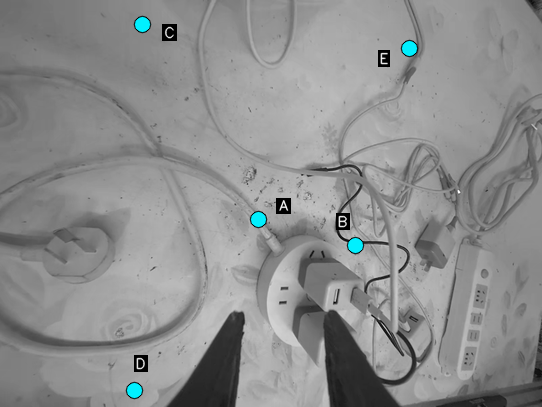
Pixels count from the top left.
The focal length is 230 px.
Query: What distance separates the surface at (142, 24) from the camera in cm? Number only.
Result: 19
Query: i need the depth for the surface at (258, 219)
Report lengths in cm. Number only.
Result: 22
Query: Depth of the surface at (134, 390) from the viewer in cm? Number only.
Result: 21
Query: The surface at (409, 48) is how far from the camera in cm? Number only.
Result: 30
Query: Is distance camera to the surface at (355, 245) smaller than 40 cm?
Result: yes
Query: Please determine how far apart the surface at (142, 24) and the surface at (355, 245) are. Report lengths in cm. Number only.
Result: 30
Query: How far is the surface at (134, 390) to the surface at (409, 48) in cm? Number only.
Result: 48
